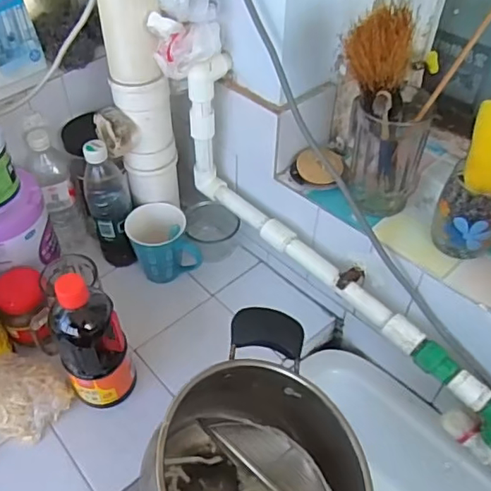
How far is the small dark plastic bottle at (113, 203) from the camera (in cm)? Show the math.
Opposite edges: (93, 139), (125, 267)
Real size ≈ 19.9 cm
Apparent size = √((125 − 93)² + (267 − 139)²) = 132 px
Focal length ≈ 530 px
Depth = focal length × real size ÷ apparent size = 530 × 19.9 ÷ 132 = 79.9 cm
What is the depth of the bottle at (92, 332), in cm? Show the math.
Opposite edges: (64, 273), (115, 405)
Real size ≈ 17.4 cm
Apparent size = √((115 − 64)² + (405 − 273)²) = 142 px
Depth = focal length × real size ÷ apparent size = 530 × 17.4 ÷ 142 = 64.9 cm
